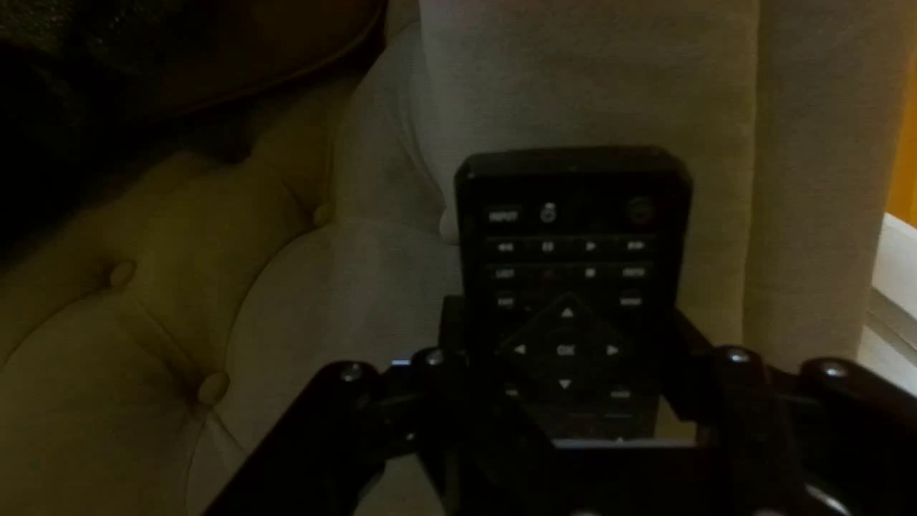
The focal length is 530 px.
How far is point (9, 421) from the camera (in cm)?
29.2
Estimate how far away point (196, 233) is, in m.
0.345
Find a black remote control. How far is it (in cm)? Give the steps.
Pixel: (574, 212)
Edge pixels: (465, 297), (676, 291)
Span in the image = sqrt((676 - 465)^2 + (297 - 291)^2) = 211 px
Physical span: about 5.4 cm
Depth = focal length * physical span / span in the image = 530 * 5.4 / 211 = 13.6 cm
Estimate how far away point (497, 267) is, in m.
0.133
